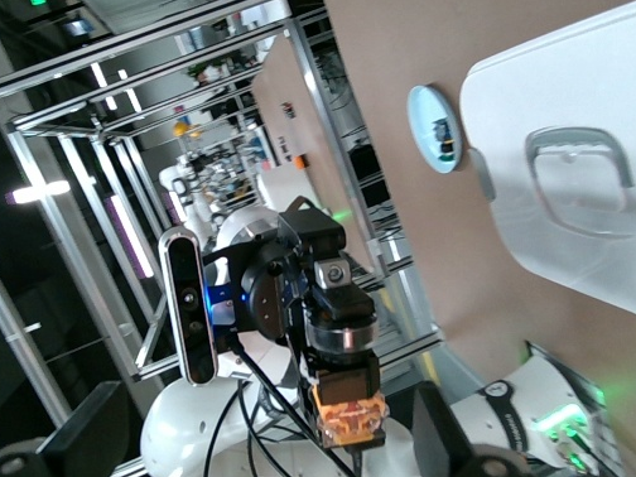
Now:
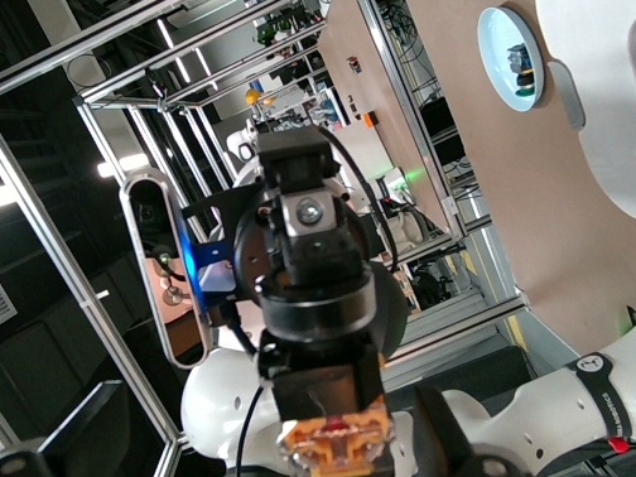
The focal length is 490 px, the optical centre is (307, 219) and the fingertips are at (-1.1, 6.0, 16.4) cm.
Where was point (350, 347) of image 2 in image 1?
[365, 358]
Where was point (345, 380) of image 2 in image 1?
[361, 378]
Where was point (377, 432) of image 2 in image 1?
[377, 412]
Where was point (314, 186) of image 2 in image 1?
[334, 255]
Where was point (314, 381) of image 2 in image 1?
[342, 379]
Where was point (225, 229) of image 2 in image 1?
[231, 275]
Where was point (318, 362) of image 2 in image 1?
[345, 367]
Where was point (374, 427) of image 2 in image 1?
[375, 408]
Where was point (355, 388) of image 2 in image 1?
[366, 383]
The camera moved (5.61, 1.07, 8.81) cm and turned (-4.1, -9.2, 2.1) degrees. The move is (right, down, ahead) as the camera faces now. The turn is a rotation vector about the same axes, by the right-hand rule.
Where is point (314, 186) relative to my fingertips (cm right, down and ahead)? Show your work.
Match in image 1: (334, 255)
Lens distortion: small
Corrected for the turn = (334, 255) rotated by (4.1, 9.2, -2.1) degrees = (415, 218)
Disparity in x = 415 - 314 = 101 px
Pixels from centre = 415 - 307 = 108 px
Depth = (focal length * move right - pixels from centre * move ahead) / disparity = (490 * 5.61 - 108 * 8.81) / 101 = (2748.9 - 951.48) / 101 = 1797.42 / 101 = 17.8 cm
Right of the camera = (x - centre x) * depth / focal length = (314 - 307) * 17.8 / 490 = 0.3 cm
Down from the camera = (y - centre y) * depth / focal length = (186 - 219) * 17.8 / 490 = -1.2 cm
From the fingertips = (right, down, depth) - fingertips = (0.3, -1.2, 17.8) - (-1.1, 6.0, 16.4) = (1.4, -7.2, 1.4) cm
Is that point where the fingertips would close? no
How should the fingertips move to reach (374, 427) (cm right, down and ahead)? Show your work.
Match in image 1: (375, 408)
Lens distortion: small
Corrected for the turn = (375, 408) rotated by (4.1, 9.2, -2.1) degrees = (461, 371)
Disparity in x = 461 - 374 = 87 px
Pixels from centre = 461 - 307 = 154 px
Depth = (focal length * move right - pixels from centre * move ahead) / disparity = (490 * 5.61 - 154 * 8.81) / 87 = (2748.9 - 1356.74) / 87 = 1392.16 / 87 = 16.0 cm
Right of the camera = (x - centre x) * depth / focal length = (374 - 307) * 16.0 / 490 = 2.2 cm
Down from the camera = (y - centre y) * depth / focal length = (427 - 219) * 16.0 / 490 = 6.8 cm
From the fingertips = (right, down, depth) - fingertips = (2.2, 6.8, 16.0) - (-1.1, 6.0, 16.4) = (3.3, 0.8, -0.4) cm
Is that point where the fingertips would close? maybe
